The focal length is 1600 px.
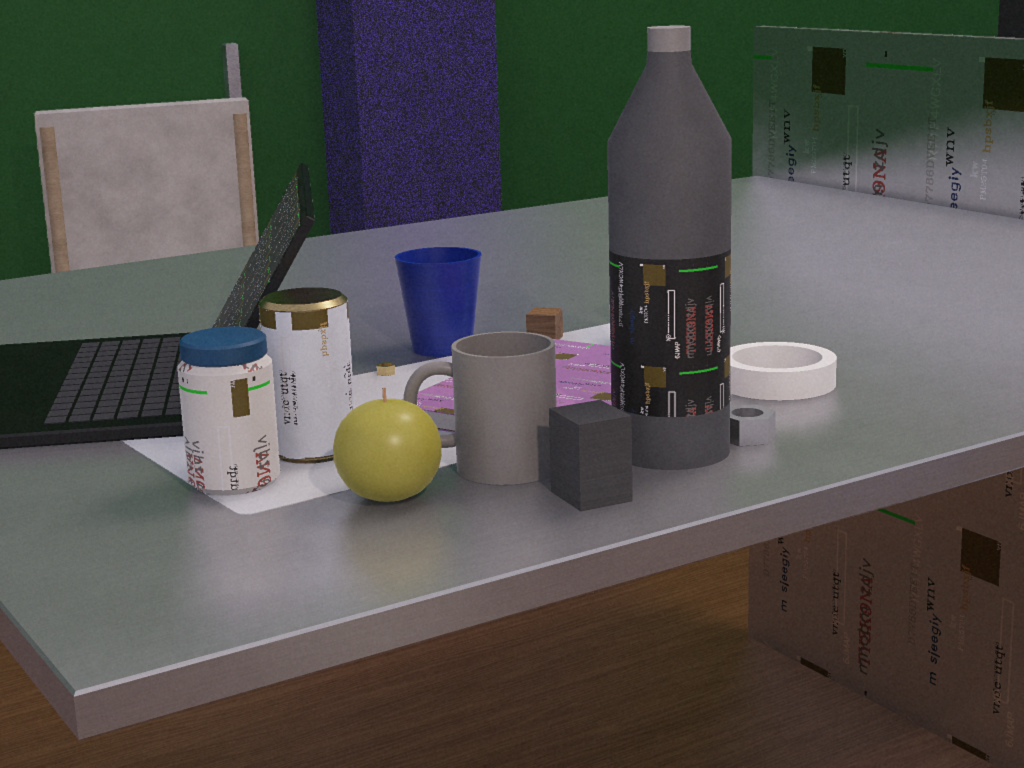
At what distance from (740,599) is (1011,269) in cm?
120.4

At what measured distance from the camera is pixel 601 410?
109.5 cm

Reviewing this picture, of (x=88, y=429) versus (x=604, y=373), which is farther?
(x=604, y=373)

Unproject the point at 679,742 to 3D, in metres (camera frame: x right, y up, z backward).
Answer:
(0.247, -0.529, -2.360)

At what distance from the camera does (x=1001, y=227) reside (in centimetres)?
200.9

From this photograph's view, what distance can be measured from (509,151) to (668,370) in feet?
9.830

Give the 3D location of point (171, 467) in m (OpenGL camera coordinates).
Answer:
(-0.255, -0.063, -1.197)

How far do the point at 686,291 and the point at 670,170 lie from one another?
0.283 feet

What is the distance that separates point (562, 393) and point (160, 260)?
0.843 m

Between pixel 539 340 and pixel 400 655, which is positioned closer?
pixel 539 340

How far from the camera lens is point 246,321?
126.5 cm

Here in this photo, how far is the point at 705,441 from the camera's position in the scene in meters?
1.157

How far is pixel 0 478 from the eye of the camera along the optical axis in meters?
1.187

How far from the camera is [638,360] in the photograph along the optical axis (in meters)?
1.144

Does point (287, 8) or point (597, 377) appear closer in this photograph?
point (597, 377)

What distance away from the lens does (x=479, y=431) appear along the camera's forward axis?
3.708 feet

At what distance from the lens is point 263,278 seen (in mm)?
1307

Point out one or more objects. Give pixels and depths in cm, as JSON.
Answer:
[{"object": "cup", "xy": [439, 296], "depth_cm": 146.0}, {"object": "cube", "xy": [545, 322], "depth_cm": 151.1}]
